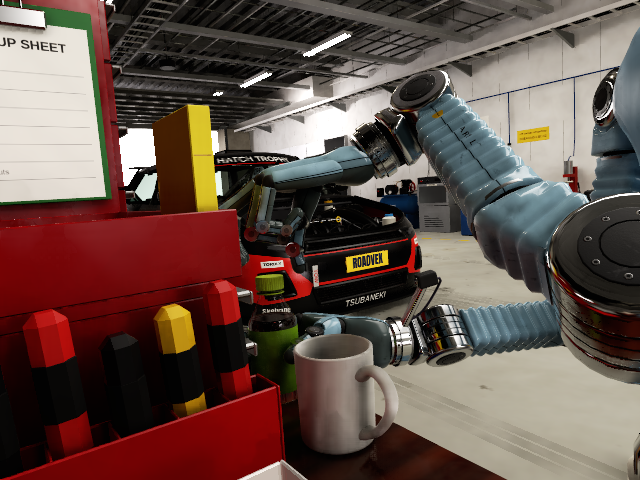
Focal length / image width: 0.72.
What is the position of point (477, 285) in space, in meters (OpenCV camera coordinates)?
(1.486, 0.429, 4.395)

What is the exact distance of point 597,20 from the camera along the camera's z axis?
7140 mm

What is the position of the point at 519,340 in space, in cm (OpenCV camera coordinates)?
(28.0, 14.1, 65.3)

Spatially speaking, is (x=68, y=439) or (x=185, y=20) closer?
(x=68, y=439)

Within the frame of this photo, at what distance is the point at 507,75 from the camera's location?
8751 millimetres

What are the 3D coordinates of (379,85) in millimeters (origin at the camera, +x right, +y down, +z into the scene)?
(1352, -3511, 10585)

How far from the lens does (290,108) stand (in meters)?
14.105

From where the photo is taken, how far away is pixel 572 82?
783.2 cm

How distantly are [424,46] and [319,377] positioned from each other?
36.010 ft

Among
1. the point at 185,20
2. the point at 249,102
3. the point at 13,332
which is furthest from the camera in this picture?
the point at 249,102

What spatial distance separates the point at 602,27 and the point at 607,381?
7.275 metres

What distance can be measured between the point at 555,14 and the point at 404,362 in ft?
30.207

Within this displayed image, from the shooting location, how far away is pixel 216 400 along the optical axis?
36.7cm

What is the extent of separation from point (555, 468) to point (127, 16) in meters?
7.908

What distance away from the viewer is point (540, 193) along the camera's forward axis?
1.091 feet

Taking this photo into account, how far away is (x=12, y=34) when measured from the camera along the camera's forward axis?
739 millimetres

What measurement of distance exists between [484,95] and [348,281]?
23.766 ft

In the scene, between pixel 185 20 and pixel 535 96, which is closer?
pixel 535 96

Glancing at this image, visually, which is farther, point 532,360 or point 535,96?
point 535,96

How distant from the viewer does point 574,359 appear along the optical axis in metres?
2.473

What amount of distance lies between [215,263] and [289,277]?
9.247 ft

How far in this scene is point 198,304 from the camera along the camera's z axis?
1.288ft

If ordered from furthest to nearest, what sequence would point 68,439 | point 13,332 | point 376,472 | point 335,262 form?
point 335,262 → point 376,472 → point 13,332 → point 68,439
